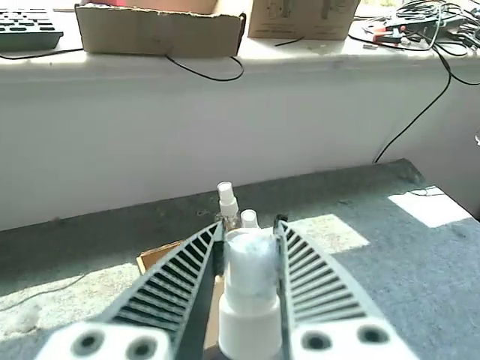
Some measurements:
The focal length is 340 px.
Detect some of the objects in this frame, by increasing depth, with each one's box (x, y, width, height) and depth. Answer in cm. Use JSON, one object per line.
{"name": "black keyboard", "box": [0, 8, 63, 44], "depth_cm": 35.9}
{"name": "cardboard box", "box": [75, 0, 171, 58], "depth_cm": 36.9}
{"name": "cardboard box", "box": [248, 0, 111, 40], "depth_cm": 52.2}

